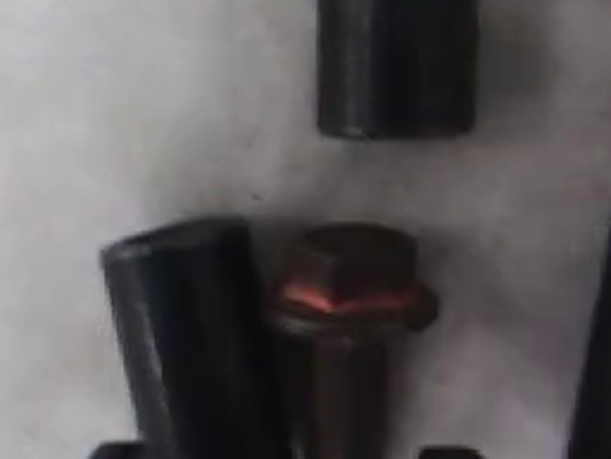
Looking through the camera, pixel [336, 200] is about 14 centimeters away.
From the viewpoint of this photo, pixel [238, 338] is 13 centimeters away.
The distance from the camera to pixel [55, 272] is 15 centimeters.
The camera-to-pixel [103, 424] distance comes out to 15 centimeters.
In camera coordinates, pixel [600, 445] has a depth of 13 centimeters.
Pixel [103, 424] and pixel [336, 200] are 4 centimeters apart.
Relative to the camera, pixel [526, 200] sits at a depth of 14 centimeters.
